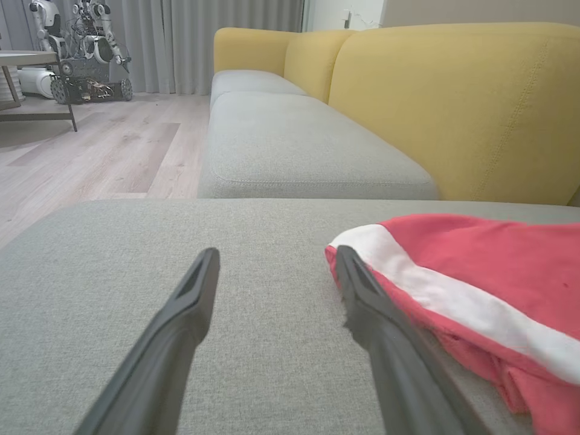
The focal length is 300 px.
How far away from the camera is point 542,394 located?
0.183 m

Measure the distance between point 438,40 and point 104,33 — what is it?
3045 millimetres

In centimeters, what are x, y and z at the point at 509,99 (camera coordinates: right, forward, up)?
(44.1, 60.9, 23.8)

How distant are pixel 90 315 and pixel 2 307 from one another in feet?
0.283

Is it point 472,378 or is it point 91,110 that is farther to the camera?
point 91,110

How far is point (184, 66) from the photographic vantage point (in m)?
3.306

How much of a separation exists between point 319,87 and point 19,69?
9.328 ft

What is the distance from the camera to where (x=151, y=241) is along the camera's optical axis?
330mm

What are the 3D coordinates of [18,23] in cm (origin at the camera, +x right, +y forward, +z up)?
(-269.8, 272.9, 194.0)

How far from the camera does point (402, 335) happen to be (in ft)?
0.229

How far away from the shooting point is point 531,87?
0.584 m

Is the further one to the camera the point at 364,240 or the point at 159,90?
the point at 159,90

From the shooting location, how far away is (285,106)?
117.7 cm

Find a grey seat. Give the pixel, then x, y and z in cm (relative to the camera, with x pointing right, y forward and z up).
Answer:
(299, 145), at (2.2, 73.4, 17.5)

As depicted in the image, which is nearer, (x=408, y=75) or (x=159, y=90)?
(x=408, y=75)

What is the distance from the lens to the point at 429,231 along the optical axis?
0.865 feet

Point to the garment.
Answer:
(522,284)

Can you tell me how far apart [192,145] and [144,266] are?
1661 mm

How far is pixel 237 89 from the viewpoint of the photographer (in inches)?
65.00
